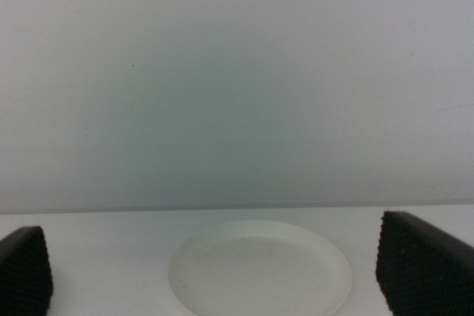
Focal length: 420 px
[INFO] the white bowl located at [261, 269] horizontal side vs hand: right
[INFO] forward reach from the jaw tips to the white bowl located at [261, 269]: 30cm
